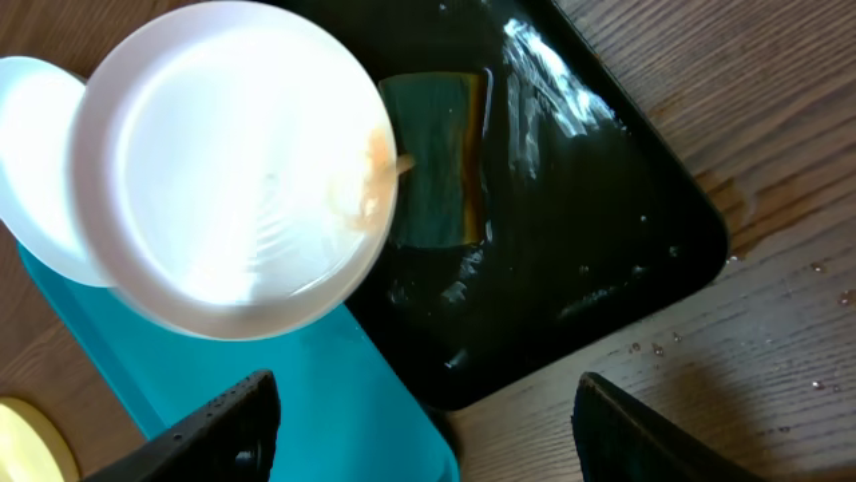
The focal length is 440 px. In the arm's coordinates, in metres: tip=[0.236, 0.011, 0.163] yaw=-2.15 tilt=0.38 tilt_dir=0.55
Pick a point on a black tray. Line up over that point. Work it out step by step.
Black tray: pixel (575, 228)
Spot straight below the gripper: (526, 226)
Gap right in the picture ≈ 0.026 m
Gap up in the picture ≈ 0.002 m
Picture right, in the arm's axes = (cos(yaw), sin(yaw)) = (cos(-2.15), sin(-2.15)) = (-0.547, -0.837)
Picture up, in the arm's axes = (-sin(yaw), cos(yaw)) = (0.837, -0.547)
Move = gap right × picture right + gap up × picture up = 0.026 × (-0.547, -0.837) + 0.002 × (0.837, -0.547) = (-0.013, -0.023) m
Target = tip + move = (0.236, 0.011) + (-0.013, -0.023) = (0.223, -0.012) m
Length of the move = √((-0.013)² + (-0.023)²) = 0.026 m
Lined up already (within 0.02 m)? 0.026 ≥ 0.02, so no
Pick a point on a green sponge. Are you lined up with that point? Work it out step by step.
Green sponge: pixel (435, 161)
Spot straight below the gripper: (526, 226)
Gap right in the picture ≈ -0.048 m
Gap up in the picture ≈ 0.037 m
Picture right, in the arm's axes = (cos(yaw), sin(yaw)) = (cos(-2.15), sin(-2.15)) = (-0.547, -0.837)
Picture up, in the arm's axes = (-sin(yaw), cos(yaw)) = (0.837, -0.547)
Move = gap right × picture right + gap up × picture up = -0.048 × (-0.547, -0.837) + 0.037 × (0.837, -0.547) = (0.057, 0.020) m
Target = tip + move = (0.236, 0.011) + (0.057, 0.020) = (0.293, 0.031) m
Length of the move = √(0.057² + 0.020²) = 0.060 m
Lined up (within 0.02 m)? 0.060 ≥ 0.02, so no
